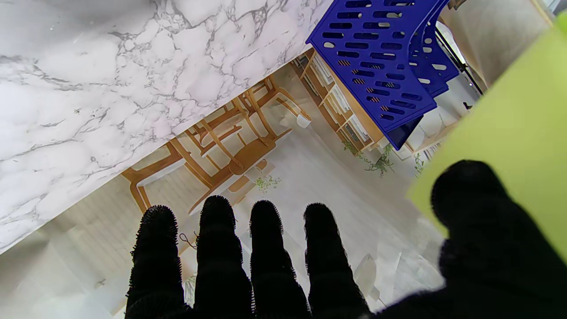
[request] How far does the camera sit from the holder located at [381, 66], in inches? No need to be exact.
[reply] 17 inches.
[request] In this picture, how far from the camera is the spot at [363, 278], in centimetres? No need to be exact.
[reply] 65 centimetres.
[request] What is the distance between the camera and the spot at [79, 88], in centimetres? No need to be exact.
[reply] 19 centimetres.
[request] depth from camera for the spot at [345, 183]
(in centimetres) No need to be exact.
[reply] 79 centimetres.
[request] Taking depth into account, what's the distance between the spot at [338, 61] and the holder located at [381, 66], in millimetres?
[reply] 91 millimetres.
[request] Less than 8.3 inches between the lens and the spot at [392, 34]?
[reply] No.
